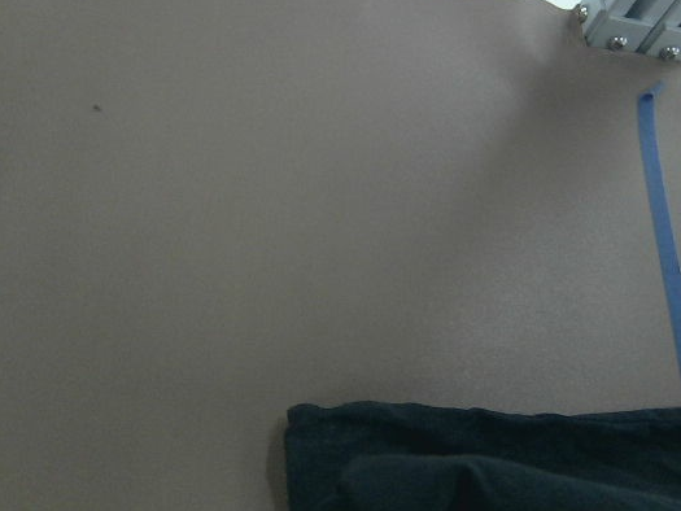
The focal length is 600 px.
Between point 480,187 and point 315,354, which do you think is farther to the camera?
point 480,187

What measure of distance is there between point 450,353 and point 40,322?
16.3cm

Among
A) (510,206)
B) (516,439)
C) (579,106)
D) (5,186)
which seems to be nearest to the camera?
(516,439)

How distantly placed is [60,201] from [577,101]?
0.26m

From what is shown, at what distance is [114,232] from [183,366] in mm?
65

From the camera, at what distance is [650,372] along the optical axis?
10.30 inches

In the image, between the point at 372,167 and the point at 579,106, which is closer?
the point at 372,167

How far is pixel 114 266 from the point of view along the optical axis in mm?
252

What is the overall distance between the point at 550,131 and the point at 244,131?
157mm

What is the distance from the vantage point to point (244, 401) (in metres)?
0.24

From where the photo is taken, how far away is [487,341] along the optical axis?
10.17 inches

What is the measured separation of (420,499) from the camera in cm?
21.1

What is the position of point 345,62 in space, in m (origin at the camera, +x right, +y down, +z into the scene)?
(0.003, -0.100, 0.312)

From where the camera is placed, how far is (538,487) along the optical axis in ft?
0.68

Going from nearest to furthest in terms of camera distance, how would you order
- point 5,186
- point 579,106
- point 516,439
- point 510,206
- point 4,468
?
point 4,468 < point 516,439 < point 5,186 < point 510,206 < point 579,106

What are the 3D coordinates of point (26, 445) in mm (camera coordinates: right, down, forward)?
(-111, 67, 221)

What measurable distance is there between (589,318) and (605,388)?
31mm

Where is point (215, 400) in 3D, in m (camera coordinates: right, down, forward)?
(-0.047, 0.055, 0.235)

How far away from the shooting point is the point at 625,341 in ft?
0.87

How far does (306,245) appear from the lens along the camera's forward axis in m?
0.27

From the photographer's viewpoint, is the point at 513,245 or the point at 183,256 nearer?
the point at 183,256

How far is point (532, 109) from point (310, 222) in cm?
13.8

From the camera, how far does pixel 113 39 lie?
0.980 ft
